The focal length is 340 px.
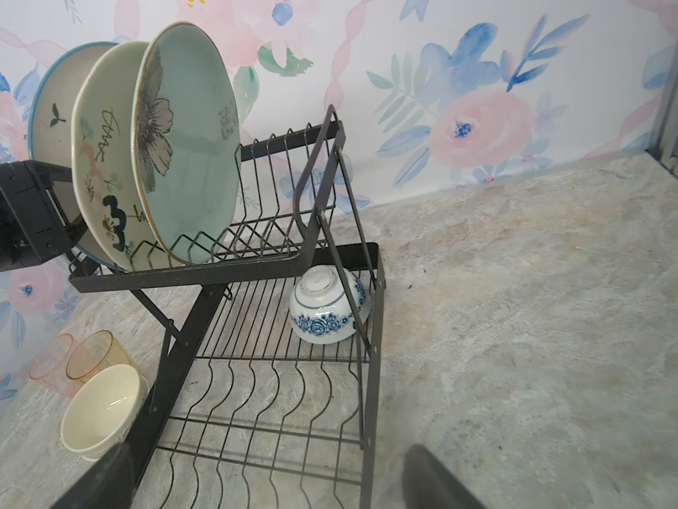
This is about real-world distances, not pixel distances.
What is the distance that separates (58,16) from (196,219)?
49.7cm

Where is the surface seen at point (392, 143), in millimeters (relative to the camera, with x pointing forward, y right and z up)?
(629, 85, 178)

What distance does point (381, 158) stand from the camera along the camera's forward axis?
646 mm

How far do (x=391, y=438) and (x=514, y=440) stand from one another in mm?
112

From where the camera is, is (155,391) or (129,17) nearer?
(155,391)

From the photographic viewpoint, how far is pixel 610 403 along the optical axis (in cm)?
37.0

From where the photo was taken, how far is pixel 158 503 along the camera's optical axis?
1.219 ft

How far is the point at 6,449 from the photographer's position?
478 millimetres

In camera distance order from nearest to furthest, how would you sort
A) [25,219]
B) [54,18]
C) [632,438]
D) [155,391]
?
1. [25,219]
2. [632,438]
3. [155,391]
4. [54,18]

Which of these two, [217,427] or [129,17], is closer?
[217,427]

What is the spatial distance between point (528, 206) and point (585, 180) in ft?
0.269

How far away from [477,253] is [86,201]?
0.489 meters

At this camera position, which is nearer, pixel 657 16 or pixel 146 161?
pixel 146 161

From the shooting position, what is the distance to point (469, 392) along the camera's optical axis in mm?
399

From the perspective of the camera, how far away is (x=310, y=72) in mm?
559

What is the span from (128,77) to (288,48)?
1.108 ft

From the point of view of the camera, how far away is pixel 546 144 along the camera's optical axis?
0.630m

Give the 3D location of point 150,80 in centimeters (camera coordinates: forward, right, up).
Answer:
(23.5, -14.0, 12.1)

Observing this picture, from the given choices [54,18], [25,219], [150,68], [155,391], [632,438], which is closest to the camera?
[25,219]

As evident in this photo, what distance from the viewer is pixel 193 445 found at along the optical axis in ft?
1.368

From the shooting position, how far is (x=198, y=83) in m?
0.308

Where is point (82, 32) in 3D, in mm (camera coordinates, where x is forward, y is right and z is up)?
(509, -427, 350)

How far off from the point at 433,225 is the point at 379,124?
180 mm
